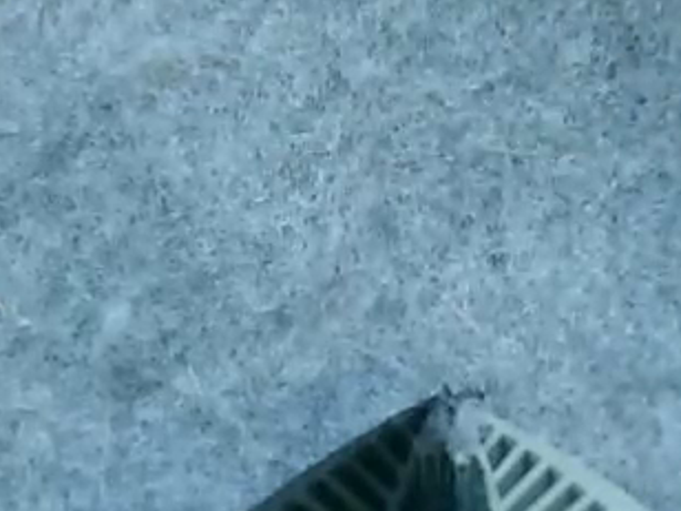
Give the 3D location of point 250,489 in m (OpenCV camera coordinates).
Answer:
(-0.013, 0.035, 0.153)

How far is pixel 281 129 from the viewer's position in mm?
156

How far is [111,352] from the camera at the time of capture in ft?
0.541

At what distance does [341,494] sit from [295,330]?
52mm

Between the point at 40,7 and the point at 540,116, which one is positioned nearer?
the point at 540,116

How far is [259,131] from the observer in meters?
0.158

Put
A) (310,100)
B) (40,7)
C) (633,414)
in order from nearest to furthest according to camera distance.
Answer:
1. (633,414)
2. (310,100)
3. (40,7)

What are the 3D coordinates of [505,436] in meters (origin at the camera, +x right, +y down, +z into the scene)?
(0.018, 0.020, 0.110)

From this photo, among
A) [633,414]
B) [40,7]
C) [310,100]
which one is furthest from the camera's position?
[40,7]

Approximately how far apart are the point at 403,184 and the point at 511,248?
0.019 meters

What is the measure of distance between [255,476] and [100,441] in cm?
2.7

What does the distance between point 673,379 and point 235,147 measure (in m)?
0.075

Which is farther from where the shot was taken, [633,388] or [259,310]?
[259,310]

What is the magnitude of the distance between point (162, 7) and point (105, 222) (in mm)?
36

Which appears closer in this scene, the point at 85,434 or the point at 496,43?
the point at 496,43

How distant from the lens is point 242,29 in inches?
6.32

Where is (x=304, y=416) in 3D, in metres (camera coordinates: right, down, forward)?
(-0.005, 0.024, 0.150)

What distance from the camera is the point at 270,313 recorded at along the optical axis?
154mm

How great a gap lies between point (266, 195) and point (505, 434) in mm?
62

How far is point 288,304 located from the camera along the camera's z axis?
0.502 ft

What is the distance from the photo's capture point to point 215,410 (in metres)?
0.156

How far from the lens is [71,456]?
0.166 meters

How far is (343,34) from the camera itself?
0.153 m
